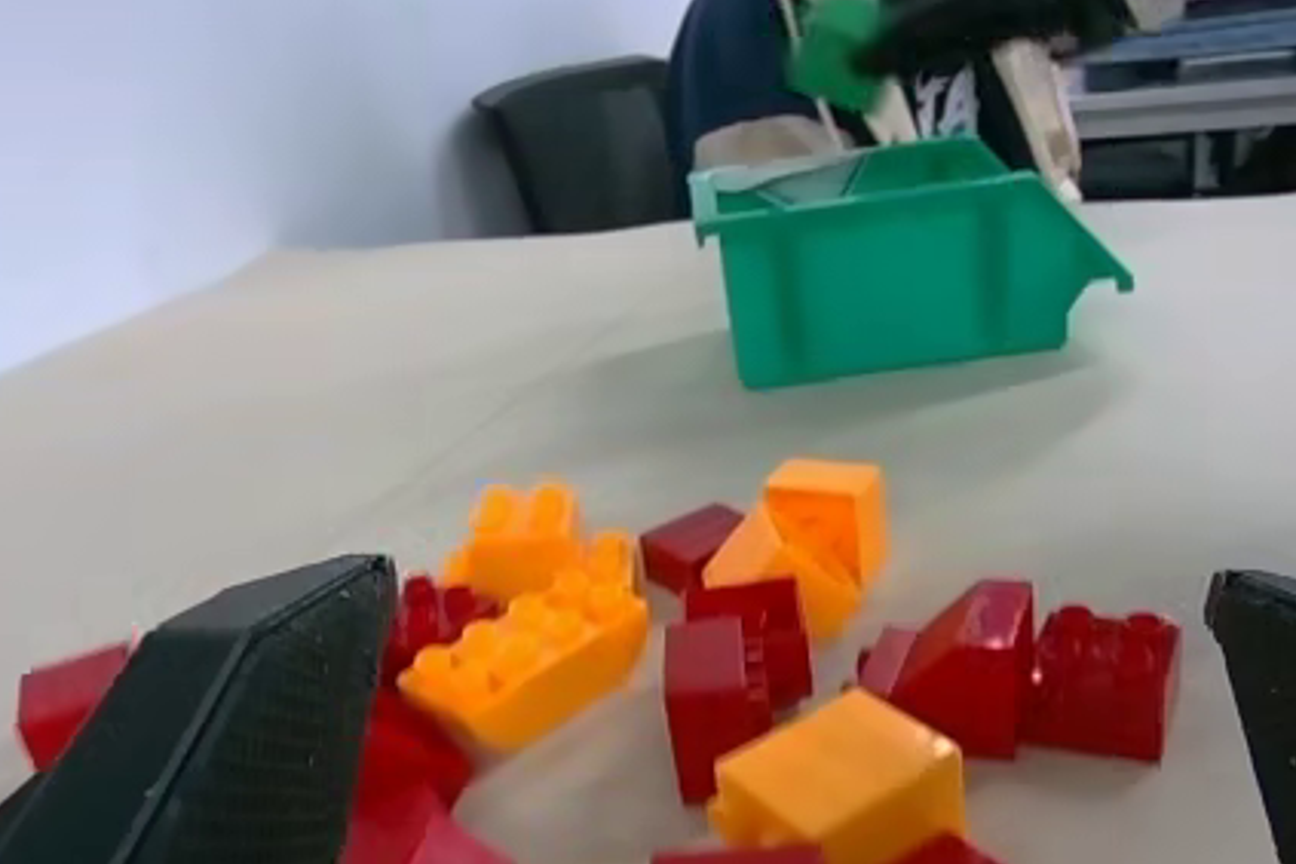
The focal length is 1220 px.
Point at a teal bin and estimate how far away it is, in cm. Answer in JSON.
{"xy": [853, 298], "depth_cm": 50.0}
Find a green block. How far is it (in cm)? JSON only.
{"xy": [837, 22], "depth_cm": 45.3}
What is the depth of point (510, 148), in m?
1.091
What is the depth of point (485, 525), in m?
0.355
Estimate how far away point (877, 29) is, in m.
0.444
